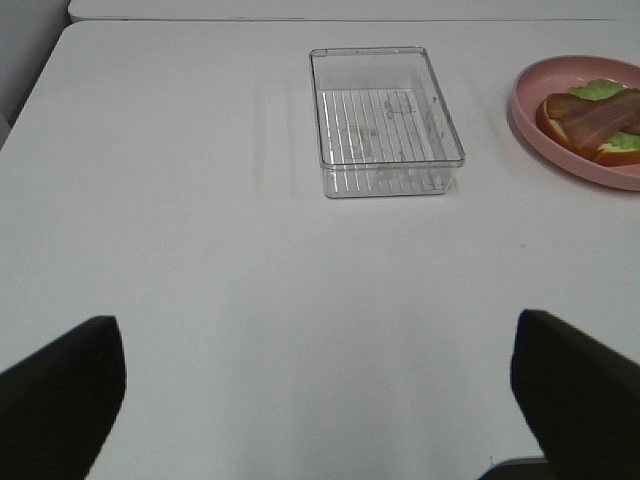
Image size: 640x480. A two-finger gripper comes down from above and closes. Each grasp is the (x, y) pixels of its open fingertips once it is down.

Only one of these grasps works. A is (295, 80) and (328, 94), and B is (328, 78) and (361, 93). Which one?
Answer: A

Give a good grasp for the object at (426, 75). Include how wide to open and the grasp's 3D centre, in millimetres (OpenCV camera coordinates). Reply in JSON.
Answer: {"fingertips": [[411, 120], [454, 114]], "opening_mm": 50, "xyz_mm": [124, -109, 536]}

